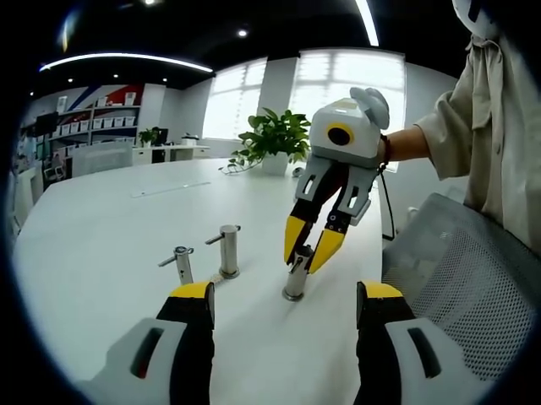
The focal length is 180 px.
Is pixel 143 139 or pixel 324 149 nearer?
pixel 324 149

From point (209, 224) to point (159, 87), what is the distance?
19.243ft

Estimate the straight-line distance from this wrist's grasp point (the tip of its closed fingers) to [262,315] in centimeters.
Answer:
7.1

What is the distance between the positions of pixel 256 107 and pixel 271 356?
11.395 feet

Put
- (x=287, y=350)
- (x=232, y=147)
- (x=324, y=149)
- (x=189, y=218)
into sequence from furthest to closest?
(x=232, y=147) → (x=189, y=218) → (x=324, y=149) → (x=287, y=350)

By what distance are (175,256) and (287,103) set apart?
9.689ft

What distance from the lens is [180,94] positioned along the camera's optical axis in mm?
4234

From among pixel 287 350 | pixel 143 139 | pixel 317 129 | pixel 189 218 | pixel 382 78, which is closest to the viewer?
pixel 287 350

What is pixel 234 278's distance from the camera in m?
0.202

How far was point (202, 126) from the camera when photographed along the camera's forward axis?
3.798m

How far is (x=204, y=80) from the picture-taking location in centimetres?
357.5

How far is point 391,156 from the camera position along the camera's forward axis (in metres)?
0.228

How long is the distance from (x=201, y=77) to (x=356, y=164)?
5387 mm

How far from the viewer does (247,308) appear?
6.37 inches

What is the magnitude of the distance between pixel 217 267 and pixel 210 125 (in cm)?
429.2

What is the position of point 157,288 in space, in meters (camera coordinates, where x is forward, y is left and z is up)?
(0.151, 0.141, -0.094)

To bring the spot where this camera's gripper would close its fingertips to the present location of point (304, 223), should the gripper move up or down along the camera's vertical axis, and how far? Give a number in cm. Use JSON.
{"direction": "up", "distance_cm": 4.1}

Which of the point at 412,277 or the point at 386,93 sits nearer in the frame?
the point at 412,277

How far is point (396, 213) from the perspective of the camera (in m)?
2.022

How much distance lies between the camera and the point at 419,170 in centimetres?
176.3

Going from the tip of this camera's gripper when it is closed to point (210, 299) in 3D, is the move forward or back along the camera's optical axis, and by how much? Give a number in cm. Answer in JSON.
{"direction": "back", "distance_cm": 3.0}

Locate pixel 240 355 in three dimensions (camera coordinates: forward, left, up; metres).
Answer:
(0.108, 0.035, -0.126)

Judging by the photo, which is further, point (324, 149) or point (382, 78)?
point (382, 78)

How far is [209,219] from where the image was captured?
0.339 m

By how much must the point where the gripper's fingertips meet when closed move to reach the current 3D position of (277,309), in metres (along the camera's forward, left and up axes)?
(0.052, 0.008, -0.052)

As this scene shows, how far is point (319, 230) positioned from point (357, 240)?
0.085 metres

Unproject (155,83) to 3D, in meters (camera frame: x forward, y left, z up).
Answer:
(3.292, 3.675, 3.557)
